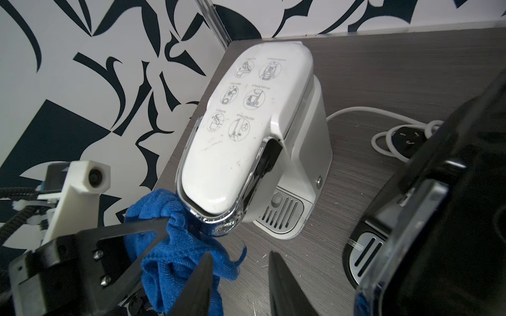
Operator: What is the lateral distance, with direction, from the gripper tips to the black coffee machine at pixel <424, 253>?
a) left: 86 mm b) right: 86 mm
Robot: b)
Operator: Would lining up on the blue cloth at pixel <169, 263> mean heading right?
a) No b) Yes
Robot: a)
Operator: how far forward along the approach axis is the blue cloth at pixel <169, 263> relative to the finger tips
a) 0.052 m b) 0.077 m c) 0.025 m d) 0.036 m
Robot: d)
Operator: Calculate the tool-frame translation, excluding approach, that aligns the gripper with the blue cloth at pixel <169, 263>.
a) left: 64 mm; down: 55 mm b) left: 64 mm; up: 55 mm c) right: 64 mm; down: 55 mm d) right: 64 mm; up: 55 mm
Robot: a)
